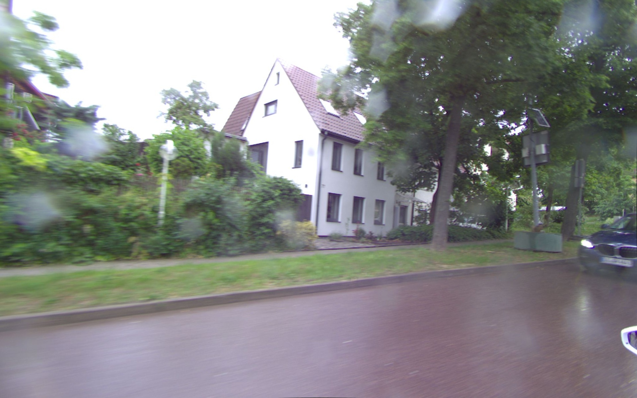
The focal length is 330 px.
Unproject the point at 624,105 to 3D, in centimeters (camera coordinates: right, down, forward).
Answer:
(1117, -339, 1202)

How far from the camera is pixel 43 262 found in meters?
7.37

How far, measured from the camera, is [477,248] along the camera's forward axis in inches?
352

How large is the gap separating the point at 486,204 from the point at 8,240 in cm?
2000

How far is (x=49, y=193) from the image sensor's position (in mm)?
7608

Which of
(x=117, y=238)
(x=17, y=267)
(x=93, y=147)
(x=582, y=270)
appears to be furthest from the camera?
(x=93, y=147)

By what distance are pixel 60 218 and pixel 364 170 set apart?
45.2 feet

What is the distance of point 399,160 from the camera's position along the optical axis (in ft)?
25.3

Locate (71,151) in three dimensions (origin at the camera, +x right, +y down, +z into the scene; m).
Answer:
(-8.82, -1.70, 11.55)

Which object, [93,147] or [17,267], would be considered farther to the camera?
[93,147]

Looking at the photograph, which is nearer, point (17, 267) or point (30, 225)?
point (17, 267)

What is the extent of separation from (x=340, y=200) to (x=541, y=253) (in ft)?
32.3

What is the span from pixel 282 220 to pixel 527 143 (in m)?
8.53

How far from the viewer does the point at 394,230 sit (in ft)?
55.3

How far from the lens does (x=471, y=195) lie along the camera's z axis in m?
20.0

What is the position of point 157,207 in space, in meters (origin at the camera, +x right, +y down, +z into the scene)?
(-4.53, 0.17, 9.03)

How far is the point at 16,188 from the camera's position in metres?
8.49

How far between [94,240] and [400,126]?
28.5 ft

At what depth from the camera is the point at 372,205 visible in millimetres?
18952

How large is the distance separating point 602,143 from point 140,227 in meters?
18.1

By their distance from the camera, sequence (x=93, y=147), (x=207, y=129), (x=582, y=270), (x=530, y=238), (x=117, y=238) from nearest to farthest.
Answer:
(x=582, y=270), (x=117, y=238), (x=530, y=238), (x=93, y=147), (x=207, y=129)

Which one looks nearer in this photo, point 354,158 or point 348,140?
point 348,140

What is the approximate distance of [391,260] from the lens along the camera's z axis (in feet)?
22.2
